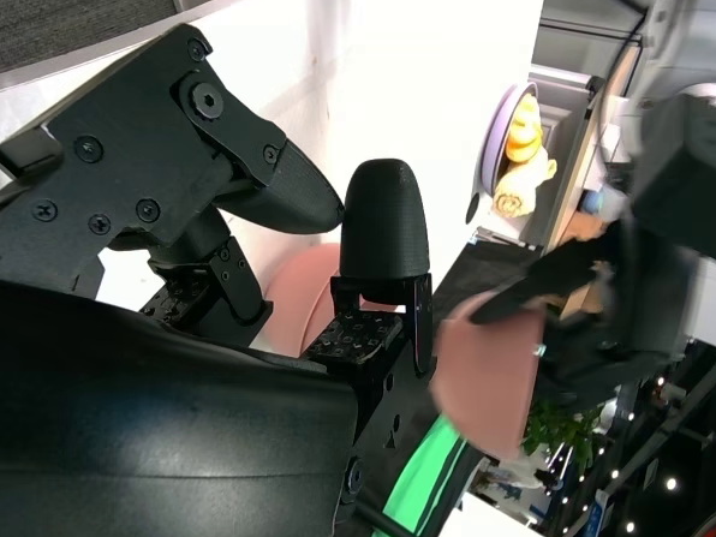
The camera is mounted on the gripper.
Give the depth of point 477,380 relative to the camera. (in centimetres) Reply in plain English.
Looking through the camera, point 477,380 is about 30.9 centimetres away.
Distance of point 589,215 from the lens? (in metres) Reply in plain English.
Looking through the camera, point 589,215 is about 1.987 metres away.
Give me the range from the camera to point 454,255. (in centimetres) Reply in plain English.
Point 454,255 sits 80.9 centimetres from the camera.
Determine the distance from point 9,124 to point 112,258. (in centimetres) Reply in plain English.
The Euclidean distance from point 9,124 to point 112,258 measures 7.9 centimetres.
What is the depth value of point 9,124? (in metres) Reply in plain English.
Along the camera's viewing axis, point 9,124 is 0.178 metres out.
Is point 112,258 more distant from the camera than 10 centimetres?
Yes.
